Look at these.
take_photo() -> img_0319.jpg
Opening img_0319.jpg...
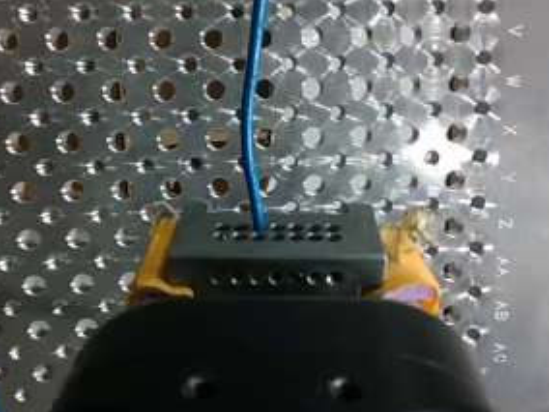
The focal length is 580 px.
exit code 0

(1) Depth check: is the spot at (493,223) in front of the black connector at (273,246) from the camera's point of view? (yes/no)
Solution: No.
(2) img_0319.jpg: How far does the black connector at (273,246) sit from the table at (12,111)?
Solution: Around 16.7 cm.
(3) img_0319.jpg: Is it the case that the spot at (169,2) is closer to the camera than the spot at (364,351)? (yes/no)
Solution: No.
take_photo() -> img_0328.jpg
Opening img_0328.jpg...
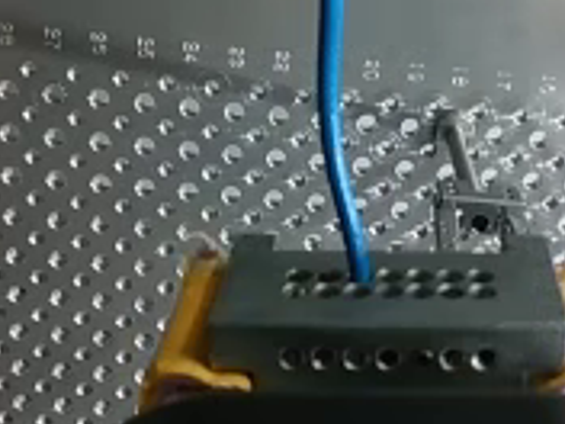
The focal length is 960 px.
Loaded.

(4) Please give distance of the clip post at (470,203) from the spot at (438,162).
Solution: Around 11.7 cm.
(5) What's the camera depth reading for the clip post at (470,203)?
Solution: Around 32.6 cm.
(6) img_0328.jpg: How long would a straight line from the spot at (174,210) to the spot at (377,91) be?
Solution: Around 11.1 cm.
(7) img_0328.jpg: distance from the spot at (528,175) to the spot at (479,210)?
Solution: Around 12.5 cm.
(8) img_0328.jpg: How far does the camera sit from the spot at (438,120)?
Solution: Around 43.4 cm.
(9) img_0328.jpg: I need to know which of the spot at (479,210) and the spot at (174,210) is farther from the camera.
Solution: The spot at (174,210).
